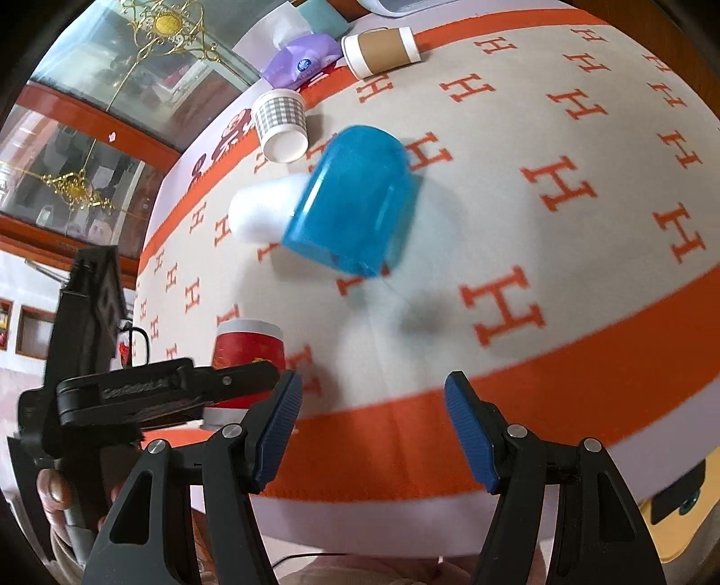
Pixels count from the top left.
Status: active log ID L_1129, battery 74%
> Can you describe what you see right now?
I see several cups lying or standing on a cream cloth with an orange border and H pattern, with my gripper's fingers in the foreground and another black device at the left.
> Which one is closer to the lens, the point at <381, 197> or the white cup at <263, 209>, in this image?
the point at <381, 197>
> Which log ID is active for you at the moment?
L_1129
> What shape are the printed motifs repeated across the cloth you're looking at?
They are shaped like the letter H.
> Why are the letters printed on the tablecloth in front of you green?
They aren't green; the letters on the cloth are orange.
